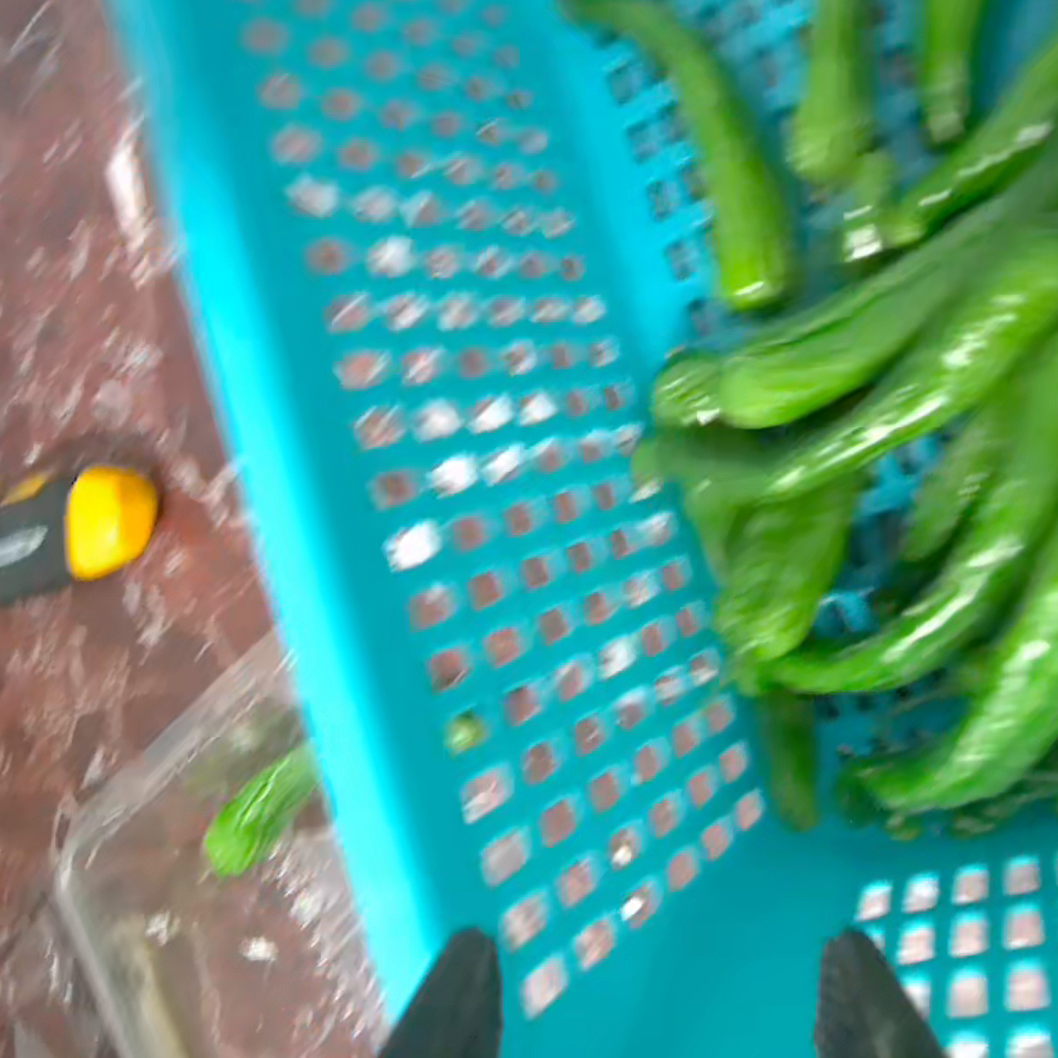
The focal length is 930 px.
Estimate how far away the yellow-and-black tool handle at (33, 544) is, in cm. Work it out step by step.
Physical size ≈ 3.7 cm
Opposite edges: (12, 485), (50, 591)
Apparent size = √((50 − 12)² + (591 − 485)²) = 113 px
Distance = focal length × physical size ÷ apparent size = 930 × 3.7 ÷ 113 = 30.5 cm
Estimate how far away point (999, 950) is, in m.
0.173
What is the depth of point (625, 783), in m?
0.189
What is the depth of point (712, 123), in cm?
21.7
